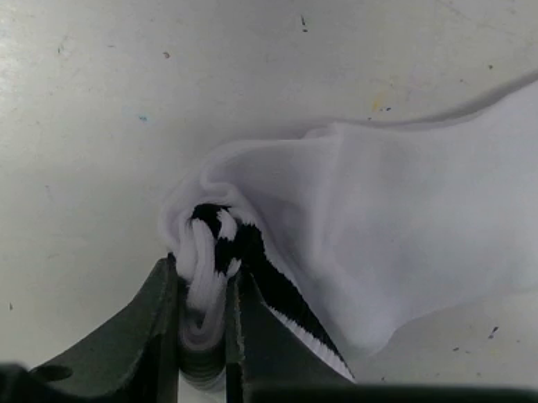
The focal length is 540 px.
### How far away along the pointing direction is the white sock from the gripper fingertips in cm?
3 centimeters

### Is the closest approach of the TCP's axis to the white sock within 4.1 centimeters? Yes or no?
No

